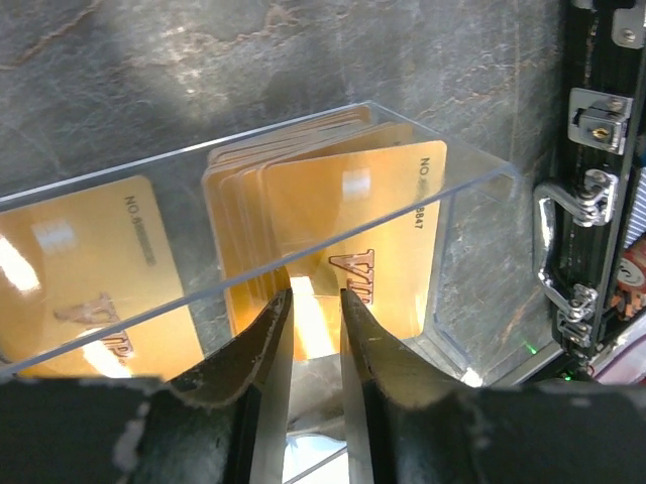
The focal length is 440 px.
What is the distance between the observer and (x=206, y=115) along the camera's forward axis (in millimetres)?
128

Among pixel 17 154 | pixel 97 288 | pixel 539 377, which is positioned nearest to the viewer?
pixel 17 154

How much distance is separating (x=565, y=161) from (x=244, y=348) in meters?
0.202

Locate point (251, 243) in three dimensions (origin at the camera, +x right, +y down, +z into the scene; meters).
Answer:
(-0.022, 0.000, 0.135)

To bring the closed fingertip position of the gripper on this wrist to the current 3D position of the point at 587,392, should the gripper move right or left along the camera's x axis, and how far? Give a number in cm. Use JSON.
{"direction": "right", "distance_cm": 2.3}

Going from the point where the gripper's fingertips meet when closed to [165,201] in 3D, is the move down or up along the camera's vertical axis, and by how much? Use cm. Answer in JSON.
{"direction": "up", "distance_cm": 3.1}

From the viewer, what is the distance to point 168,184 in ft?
0.427

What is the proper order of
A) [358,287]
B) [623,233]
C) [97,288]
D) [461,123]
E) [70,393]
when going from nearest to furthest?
[70,393], [97,288], [358,287], [461,123], [623,233]

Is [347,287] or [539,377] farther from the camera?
[539,377]

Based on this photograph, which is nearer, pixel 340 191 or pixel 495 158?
pixel 340 191

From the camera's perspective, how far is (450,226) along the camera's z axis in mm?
220

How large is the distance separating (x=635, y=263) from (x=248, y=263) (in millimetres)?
281

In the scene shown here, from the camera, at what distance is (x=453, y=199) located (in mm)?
209

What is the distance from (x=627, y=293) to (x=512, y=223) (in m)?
0.151

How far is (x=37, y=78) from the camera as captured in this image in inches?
4.04

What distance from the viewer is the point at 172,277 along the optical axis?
146 millimetres

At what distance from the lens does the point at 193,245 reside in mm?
144

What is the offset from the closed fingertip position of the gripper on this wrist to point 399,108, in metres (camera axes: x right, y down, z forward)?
(0.031, -0.069, 0.014)

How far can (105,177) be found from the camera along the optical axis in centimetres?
12.1

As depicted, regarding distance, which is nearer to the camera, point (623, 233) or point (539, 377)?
point (623, 233)

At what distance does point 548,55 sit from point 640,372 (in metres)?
0.655

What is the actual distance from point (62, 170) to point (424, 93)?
4.91 inches

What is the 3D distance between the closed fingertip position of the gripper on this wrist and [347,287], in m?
0.012

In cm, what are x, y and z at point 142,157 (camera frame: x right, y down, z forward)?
(-5.2, -2.4, 12.5)

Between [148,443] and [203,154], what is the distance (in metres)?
0.109

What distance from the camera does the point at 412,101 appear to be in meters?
0.165

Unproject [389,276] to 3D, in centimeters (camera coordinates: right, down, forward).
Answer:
(2.4, 1.2, 15.8)
